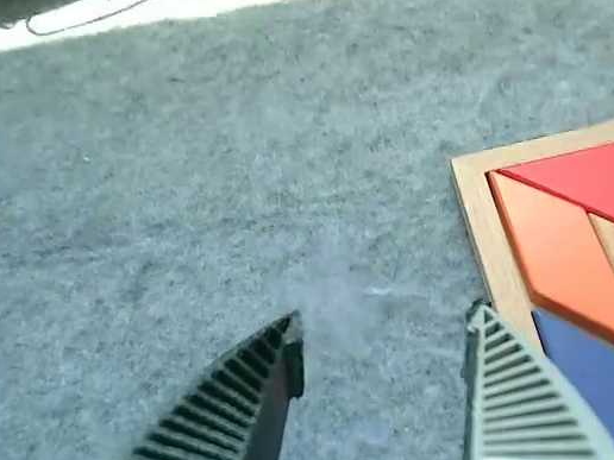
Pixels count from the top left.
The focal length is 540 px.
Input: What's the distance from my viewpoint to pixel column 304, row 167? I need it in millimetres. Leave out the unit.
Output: 219
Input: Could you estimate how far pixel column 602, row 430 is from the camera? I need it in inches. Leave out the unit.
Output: 3.3
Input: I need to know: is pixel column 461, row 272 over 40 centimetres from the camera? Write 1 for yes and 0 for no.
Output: 0
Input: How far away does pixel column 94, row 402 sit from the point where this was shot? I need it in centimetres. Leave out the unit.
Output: 19.1
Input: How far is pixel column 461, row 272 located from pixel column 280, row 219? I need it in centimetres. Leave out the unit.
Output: 7.2
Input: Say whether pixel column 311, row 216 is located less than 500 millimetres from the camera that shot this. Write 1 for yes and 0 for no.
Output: 1
